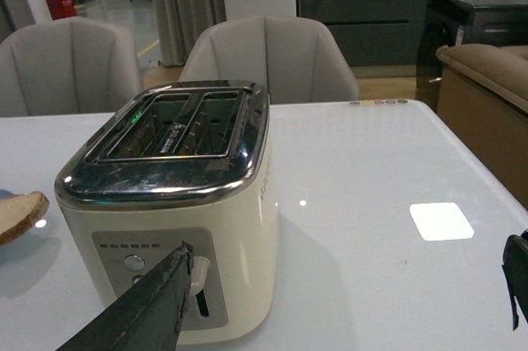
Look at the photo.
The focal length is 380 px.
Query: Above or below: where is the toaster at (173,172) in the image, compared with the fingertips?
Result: above
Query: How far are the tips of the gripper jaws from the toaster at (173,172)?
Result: ~19.5 centimetres
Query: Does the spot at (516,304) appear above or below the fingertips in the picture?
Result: below
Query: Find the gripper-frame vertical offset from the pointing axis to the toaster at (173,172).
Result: down: 7.0 centimetres
